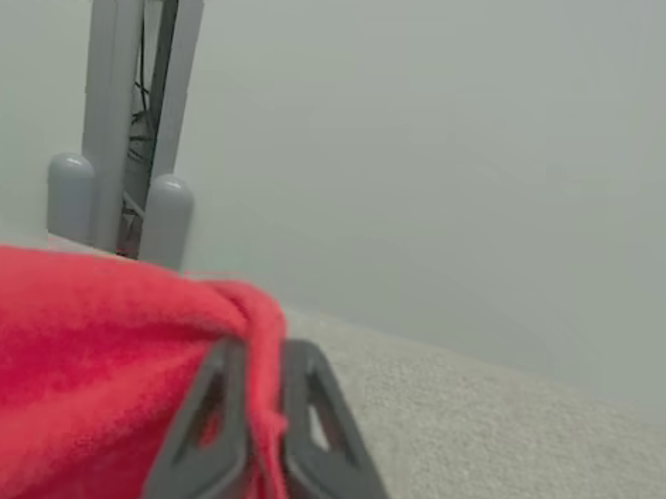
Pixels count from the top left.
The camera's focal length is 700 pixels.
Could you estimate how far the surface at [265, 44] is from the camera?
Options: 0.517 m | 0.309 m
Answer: 0.517 m
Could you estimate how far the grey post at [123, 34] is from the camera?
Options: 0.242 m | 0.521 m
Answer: 0.521 m
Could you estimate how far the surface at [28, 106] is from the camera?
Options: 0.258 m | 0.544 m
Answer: 0.544 m
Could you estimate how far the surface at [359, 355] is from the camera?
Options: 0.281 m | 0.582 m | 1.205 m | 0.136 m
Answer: 0.281 m
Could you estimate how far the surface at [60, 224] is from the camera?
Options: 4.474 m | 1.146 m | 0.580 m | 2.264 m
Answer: 0.580 m
